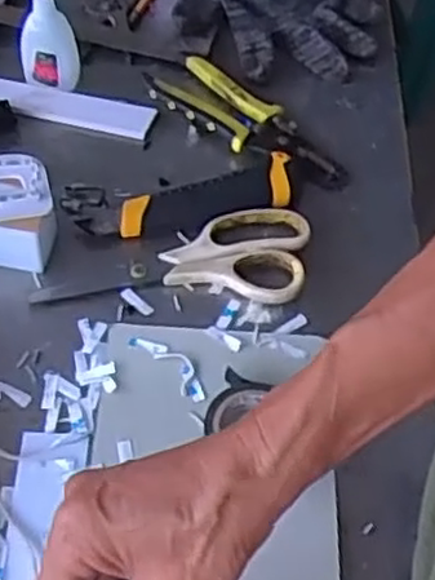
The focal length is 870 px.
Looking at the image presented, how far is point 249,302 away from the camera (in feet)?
1.868

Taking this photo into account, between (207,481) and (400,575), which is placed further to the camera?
(400,575)

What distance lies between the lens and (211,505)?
34.4cm

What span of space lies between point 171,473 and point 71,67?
41.4 centimetres

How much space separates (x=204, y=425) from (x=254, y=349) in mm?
64

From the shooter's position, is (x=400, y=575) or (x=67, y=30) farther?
(x=67, y=30)

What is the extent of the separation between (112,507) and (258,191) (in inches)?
12.47

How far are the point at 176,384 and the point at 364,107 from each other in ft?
0.976

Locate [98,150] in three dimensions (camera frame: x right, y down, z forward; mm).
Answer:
(-91, -107, 663)

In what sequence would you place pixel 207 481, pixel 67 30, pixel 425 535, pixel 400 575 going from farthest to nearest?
pixel 67 30, pixel 400 575, pixel 425 535, pixel 207 481

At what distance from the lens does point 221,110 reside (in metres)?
0.655

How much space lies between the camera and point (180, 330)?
554mm

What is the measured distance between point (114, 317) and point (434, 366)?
258 mm

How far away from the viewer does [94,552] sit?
35.0cm

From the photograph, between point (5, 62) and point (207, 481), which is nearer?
point (207, 481)

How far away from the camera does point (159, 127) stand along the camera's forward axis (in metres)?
0.666

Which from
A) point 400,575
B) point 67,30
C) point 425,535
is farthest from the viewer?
point 67,30

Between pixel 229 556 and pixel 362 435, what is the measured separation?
0.074 meters

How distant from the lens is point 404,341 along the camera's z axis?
35.8cm

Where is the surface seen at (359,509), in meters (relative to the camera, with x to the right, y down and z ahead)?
(0.078, 0.121, 0.488)

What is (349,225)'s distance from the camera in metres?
0.617

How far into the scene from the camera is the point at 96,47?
712 mm

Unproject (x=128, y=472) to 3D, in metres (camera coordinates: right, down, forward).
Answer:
(-0.038, 0.078, 0.372)
